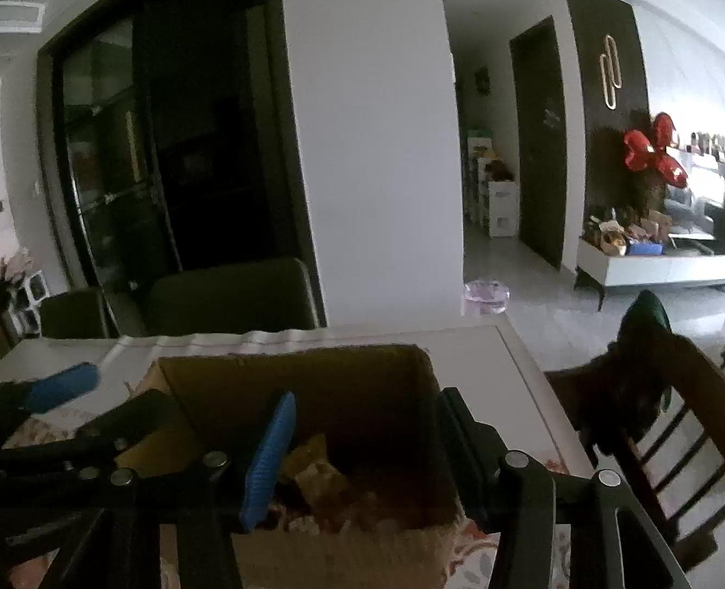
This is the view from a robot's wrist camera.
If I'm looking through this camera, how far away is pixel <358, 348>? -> 24.7 cm
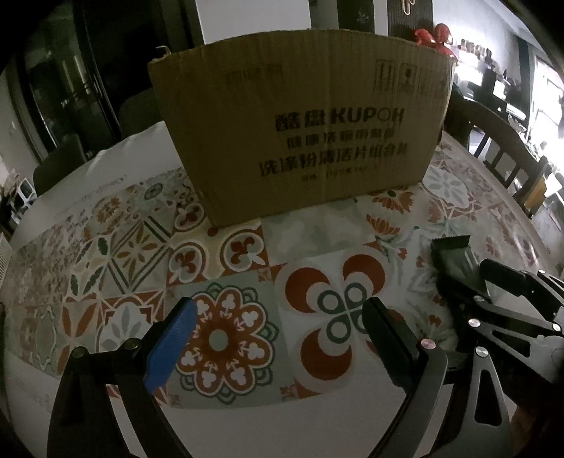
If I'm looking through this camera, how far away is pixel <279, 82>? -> 10.1 cm
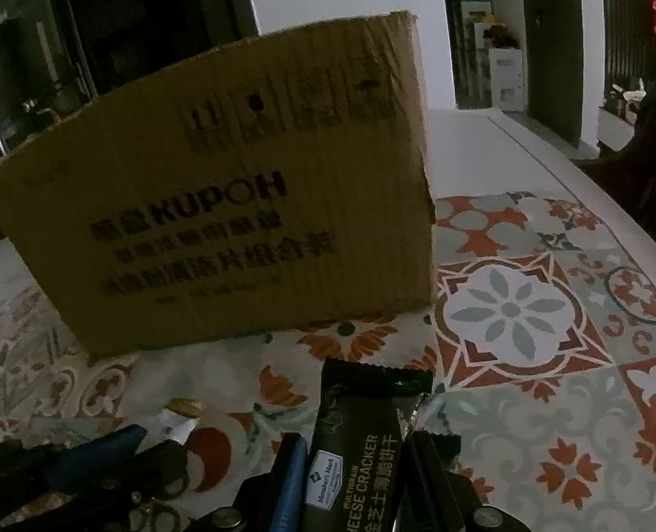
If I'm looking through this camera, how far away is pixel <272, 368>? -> 20.0 cm
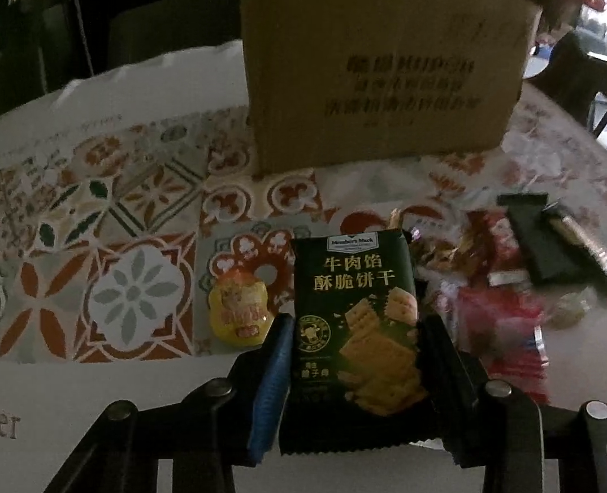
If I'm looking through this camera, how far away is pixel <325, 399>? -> 9.0 cm
